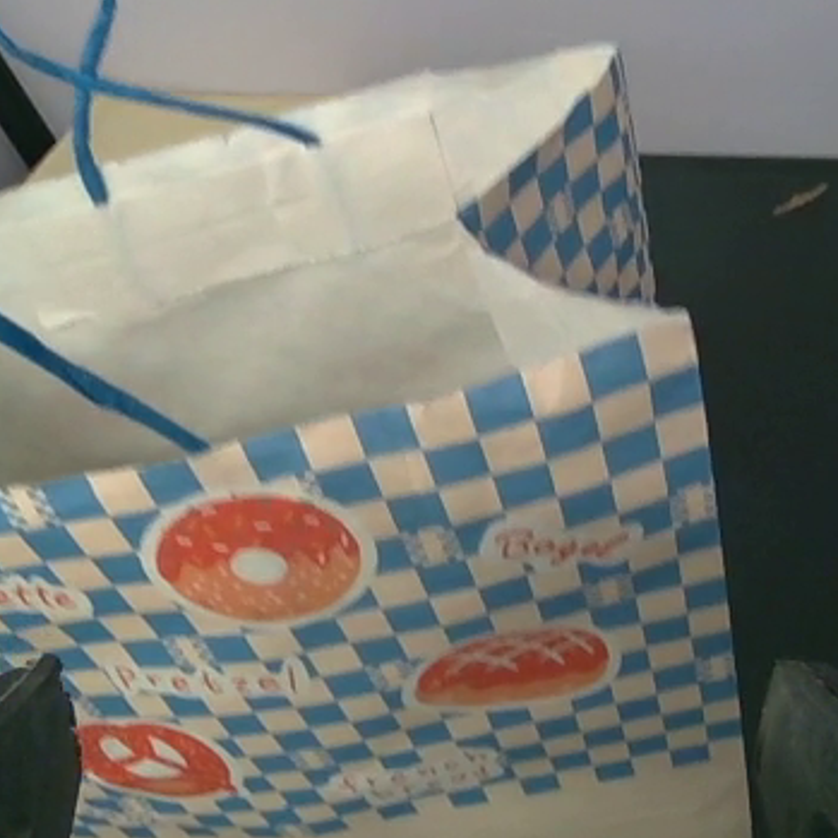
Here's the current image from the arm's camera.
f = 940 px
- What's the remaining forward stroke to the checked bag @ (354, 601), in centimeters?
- About 10.5 centimeters
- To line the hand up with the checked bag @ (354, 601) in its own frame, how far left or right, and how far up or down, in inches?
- Left 0.5 inches; down 2.8 inches
